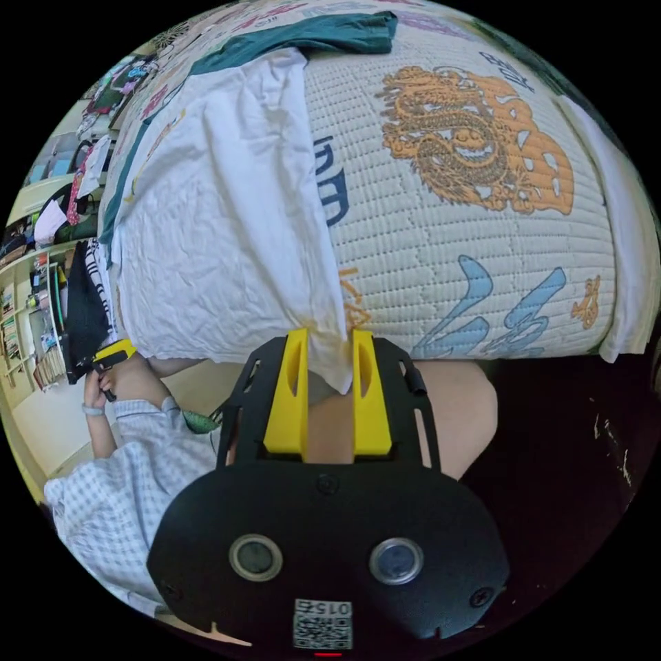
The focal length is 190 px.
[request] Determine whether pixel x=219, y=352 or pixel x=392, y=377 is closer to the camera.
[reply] pixel x=392, y=377
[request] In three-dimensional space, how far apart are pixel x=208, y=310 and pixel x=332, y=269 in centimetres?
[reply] 17.5 cm
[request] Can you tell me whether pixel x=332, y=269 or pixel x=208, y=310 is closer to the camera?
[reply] pixel x=332, y=269
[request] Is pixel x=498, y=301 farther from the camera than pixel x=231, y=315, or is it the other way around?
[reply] pixel x=231, y=315
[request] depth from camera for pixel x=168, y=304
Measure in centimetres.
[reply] 24.0 cm
